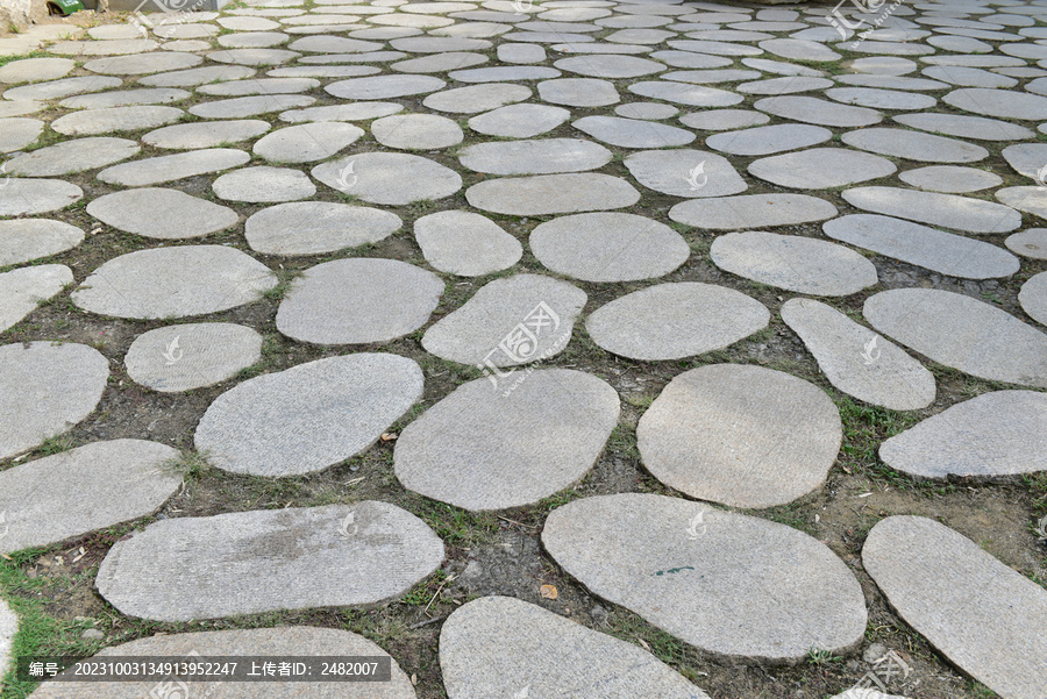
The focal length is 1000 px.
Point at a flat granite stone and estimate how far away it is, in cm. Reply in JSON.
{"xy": [270, 561], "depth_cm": 151.4}
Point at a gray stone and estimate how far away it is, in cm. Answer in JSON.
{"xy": [710, 573], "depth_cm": 150.2}
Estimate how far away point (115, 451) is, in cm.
171.5
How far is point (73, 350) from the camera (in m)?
1.991
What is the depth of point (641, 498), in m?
1.643
